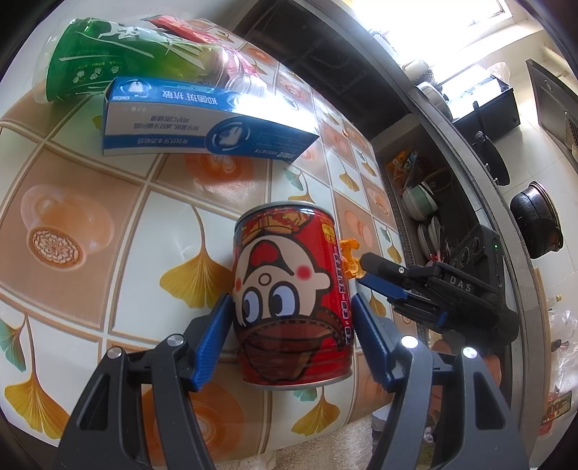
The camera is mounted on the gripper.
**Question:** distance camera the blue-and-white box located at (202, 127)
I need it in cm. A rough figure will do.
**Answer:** around 13 cm

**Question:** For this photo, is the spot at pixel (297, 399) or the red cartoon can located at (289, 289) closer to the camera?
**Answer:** the red cartoon can located at (289, 289)

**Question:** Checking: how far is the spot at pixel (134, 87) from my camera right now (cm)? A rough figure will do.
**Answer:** around 8 cm

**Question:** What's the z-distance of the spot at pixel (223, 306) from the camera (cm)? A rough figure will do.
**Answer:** around 10 cm

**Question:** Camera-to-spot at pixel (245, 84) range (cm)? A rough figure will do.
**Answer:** around 17 cm

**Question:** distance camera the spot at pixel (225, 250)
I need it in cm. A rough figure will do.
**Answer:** around 14 cm

